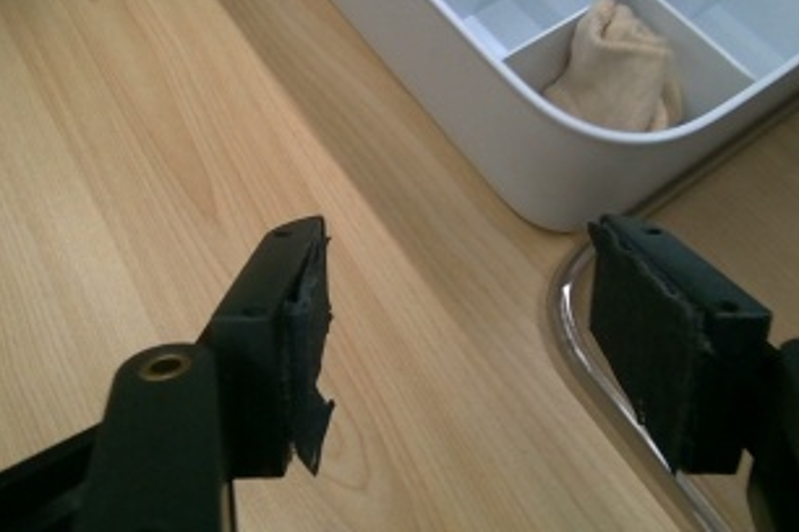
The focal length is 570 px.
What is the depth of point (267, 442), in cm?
7.1
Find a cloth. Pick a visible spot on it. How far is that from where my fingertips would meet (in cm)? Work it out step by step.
Where the fingertips would meet: at (456, 252), depth ≈ 11.2 cm
Cloth: at (617, 87), depth ≈ 19.2 cm
Forward = object depth − fingertip depth = 19.2 − 11.2 = 8.0 cm
Right of the fingertips ≈ 6.1 cm
Down from the fingertips ≈ -5.1 cm
Total distance = √(forward² + right² + down²) = √(8.0² + 6.1² + (-5.1)²) = 11.3 cm
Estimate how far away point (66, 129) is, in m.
0.250
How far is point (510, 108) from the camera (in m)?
0.169
